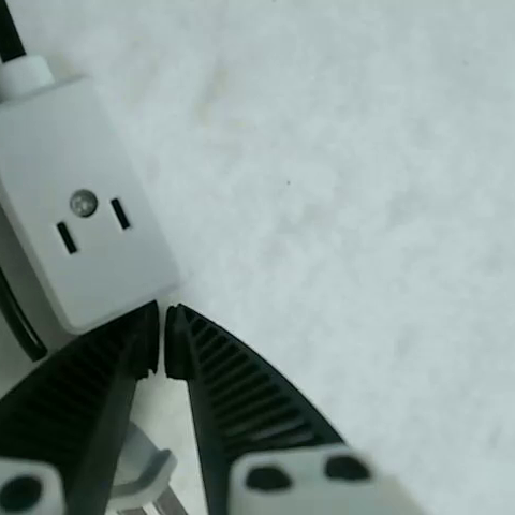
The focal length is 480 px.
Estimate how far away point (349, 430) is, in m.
0.137
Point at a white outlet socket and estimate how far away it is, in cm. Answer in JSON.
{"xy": [75, 204], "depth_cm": 10.9}
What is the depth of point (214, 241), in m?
0.129
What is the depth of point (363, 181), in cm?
13.7
